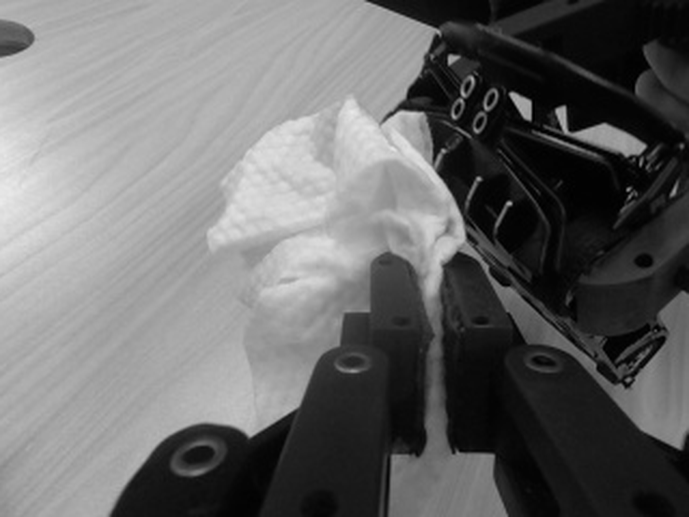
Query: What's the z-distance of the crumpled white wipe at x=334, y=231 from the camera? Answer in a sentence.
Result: It's about 0.110 metres away.
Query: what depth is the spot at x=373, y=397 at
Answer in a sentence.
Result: I'd estimate 0.062 metres.
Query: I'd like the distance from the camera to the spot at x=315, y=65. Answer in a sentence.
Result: I'd say 0.350 metres.
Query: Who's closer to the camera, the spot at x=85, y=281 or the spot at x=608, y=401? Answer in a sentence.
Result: It looks like the spot at x=608, y=401 is nearer.
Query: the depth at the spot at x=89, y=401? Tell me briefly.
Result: Maybe 0.180 metres.
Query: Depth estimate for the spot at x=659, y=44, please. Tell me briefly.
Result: Depth: 0.152 metres.
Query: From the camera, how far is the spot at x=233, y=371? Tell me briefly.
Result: Roughly 0.194 metres from the viewpoint.
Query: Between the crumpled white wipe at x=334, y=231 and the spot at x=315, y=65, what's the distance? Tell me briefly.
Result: Around 0.278 metres.
